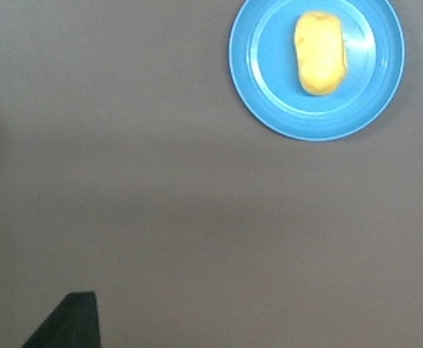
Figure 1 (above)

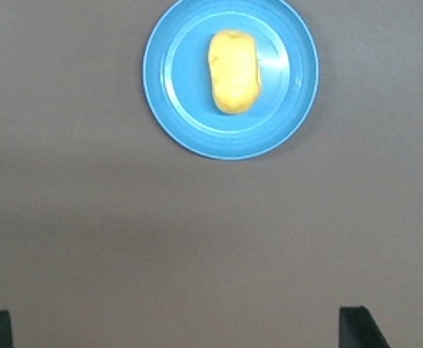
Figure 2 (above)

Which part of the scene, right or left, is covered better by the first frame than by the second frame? left
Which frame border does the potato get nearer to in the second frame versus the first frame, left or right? left
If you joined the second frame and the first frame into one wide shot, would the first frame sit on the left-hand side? yes
